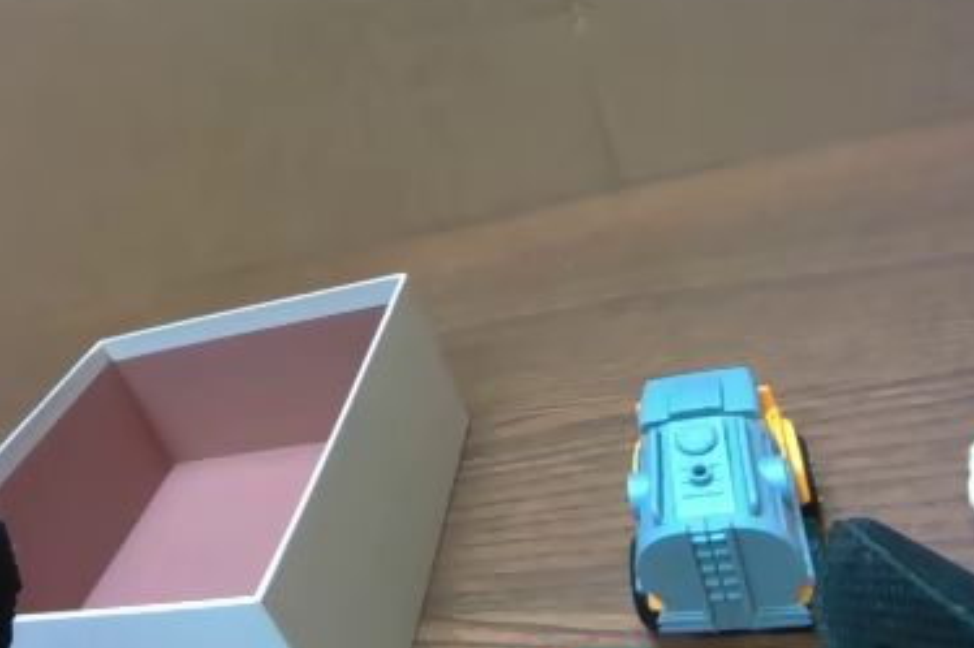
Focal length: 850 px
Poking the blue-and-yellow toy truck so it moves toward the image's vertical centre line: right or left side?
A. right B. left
A. right
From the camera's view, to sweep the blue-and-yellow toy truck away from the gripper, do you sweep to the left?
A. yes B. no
B. no
